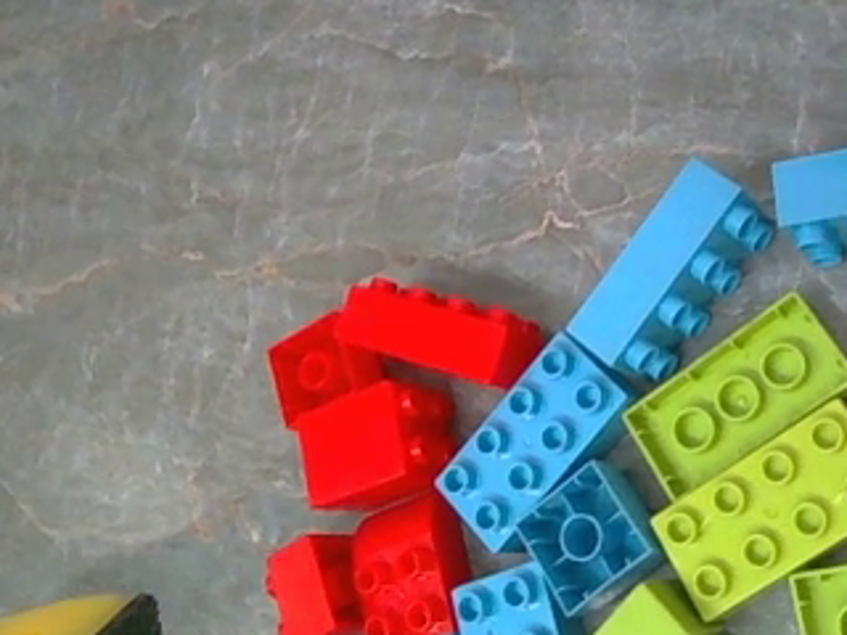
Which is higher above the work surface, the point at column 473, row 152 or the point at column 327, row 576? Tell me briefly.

The point at column 327, row 576 is higher.

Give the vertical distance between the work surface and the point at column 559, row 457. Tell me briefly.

Its height is 0.019m.

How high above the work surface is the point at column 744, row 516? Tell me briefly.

It's 0.019m up.

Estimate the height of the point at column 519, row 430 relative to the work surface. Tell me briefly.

Its height is 0.019m.

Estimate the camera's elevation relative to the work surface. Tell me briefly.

The camera is at 0.302m.

